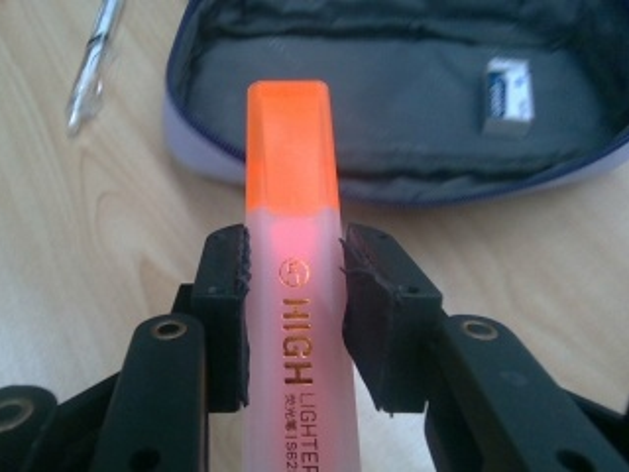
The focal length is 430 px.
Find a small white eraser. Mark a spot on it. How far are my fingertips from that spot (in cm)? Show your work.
Where the fingertips would meet: at (292, 260), depth ≈ 11.2 cm
Small white eraser: at (510, 105), depth ≈ 19.5 cm
Forward = object depth - fingertip depth = 19.5 - 11.2 = 8.3 cm
Right of the fingertips ≈ 10.7 cm
Down from the fingertips ≈ -6.7 cm
Distance = √(forward² + right² + down²) = √(8.3² + 10.7² + (-6.7)²) = 15.1 cm
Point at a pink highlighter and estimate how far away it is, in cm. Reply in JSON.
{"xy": [301, 417], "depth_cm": 8.3}
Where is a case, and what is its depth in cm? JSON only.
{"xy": [401, 54], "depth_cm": 22.7}
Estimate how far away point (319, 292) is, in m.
0.09
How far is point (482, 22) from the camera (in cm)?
23.6
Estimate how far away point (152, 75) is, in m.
0.24
